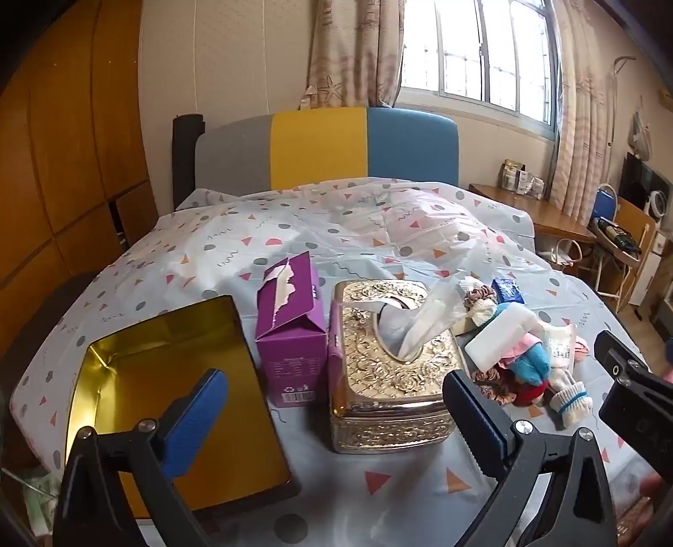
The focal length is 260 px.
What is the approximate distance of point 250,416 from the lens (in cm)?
25.8

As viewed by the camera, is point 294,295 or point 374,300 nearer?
point 294,295

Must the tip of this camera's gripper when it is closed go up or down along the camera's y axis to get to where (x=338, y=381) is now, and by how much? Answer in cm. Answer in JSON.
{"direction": "down", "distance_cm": 3.4}

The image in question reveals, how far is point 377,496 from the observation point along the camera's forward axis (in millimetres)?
186

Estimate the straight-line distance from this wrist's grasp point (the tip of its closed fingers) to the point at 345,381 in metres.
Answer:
0.068

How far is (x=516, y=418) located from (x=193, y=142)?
4.722 feet

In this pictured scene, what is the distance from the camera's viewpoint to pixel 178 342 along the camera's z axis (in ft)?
1.131

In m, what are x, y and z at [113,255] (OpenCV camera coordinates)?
(-1.120, -0.194, 0.945)

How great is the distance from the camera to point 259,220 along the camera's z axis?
2.100 ft

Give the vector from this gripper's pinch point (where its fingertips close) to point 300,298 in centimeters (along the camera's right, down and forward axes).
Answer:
(-2.7, -3.1, 7.9)

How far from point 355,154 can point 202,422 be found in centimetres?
99.3

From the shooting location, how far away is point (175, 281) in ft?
1.557

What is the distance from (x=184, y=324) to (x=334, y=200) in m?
0.655

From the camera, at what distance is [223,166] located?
0.928 metres

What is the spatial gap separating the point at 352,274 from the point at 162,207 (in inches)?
57.70

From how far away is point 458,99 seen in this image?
0.939m

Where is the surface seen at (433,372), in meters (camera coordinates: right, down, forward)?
(0.079, 0.063, 0.190)

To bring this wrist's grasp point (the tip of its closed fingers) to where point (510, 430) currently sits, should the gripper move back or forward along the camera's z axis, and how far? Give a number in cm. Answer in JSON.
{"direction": "back", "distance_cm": 7.1}

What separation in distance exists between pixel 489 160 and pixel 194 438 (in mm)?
1534

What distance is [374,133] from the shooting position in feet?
2.759

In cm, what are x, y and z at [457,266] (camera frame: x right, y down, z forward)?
(23.9, -5.3, 46.2)

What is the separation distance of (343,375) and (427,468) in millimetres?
142

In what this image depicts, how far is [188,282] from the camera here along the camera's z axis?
1.503 ft

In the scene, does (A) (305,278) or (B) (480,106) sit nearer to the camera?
(A) (305,278)

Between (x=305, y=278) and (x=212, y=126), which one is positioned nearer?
(x=305, y=278)

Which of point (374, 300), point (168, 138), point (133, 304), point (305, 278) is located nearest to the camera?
point (305, 278)

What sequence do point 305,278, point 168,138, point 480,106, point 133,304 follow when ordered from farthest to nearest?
1. point 168,138
2. point 480,106
3. point 133,304
4. point 305,278
